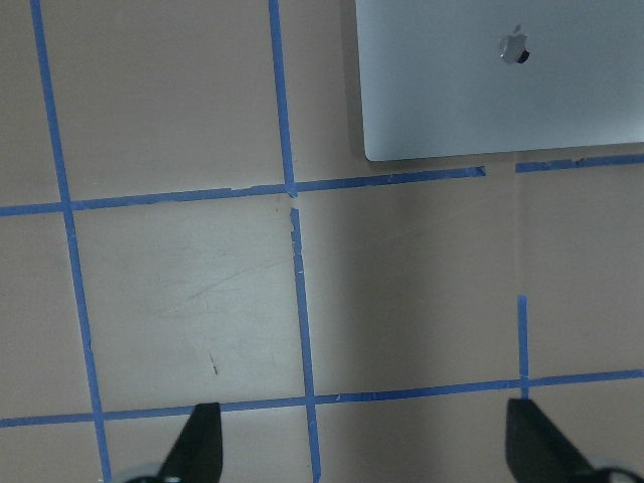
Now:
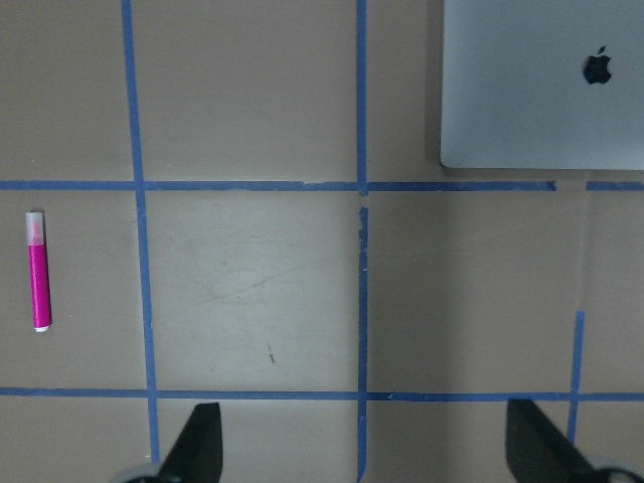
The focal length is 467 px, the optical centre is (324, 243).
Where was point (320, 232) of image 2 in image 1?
[252, 238]
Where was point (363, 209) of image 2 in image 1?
[294, 211]
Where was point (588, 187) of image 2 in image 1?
[517, 169]
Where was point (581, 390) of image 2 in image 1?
[530, 376]
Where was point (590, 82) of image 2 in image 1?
[508, 62]
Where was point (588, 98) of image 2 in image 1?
[507, 79]
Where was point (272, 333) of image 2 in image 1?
[214, 344]
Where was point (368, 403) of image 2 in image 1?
[317, 407]
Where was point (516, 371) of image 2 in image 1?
[465, 363]
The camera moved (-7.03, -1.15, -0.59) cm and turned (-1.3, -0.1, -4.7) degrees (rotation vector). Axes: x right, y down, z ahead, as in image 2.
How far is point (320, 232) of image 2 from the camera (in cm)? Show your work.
Match in image 1: (252, 238)
Lens distortion: small
With the camera's turn undone = (252, 238) rotated by (1.3, 0.1, 4.7) degrees = (254, 222)
Shift in x = 254 - 320 = -66 px
Pixels from centre = 254 - 324 = -70 px
Depth = (focal length × move right - pixels from centre × move ahead) / shift = (467 × (-7.03) - (-70) × (-0.59)) / (-66) = (-3283.01 - 41.3) / (-66) = -3324.31 / (-66) = 50.4 cm
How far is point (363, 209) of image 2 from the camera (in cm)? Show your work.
Match in image 1: (294, 211)
Lens distortion: small
With the camera's turn undone = (294, 211) rotated by (1.3, 0.1, 4.7) degrees = (298, 198)
Shift in x = 298 - 363 = -65 px
Pixels from centre = 298 - 324 = -26 px
Depth = (focal length × move right - pixels from centre × move ahead) / shift = (467 × (-7.03) - (-26) × (-0.59)) / (-65) = (-3283.01 - 15.34) / (-65) = -3298.35 / (-65) = 50.7 cm
